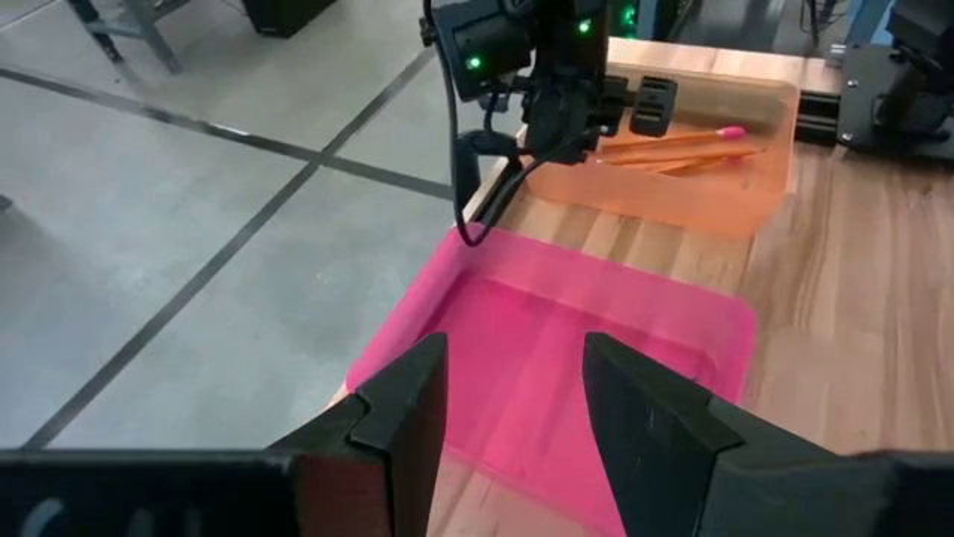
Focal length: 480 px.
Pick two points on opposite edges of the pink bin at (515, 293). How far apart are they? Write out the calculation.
Real size ≈ 19.1 cm
Edges: (496, 477), (607, 263)
Size in pixels = √((607 − 496)² + (477 − 263)²) = 241 px
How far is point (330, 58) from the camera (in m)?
2.946
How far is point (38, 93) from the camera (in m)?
3.161
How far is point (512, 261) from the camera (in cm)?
45.5
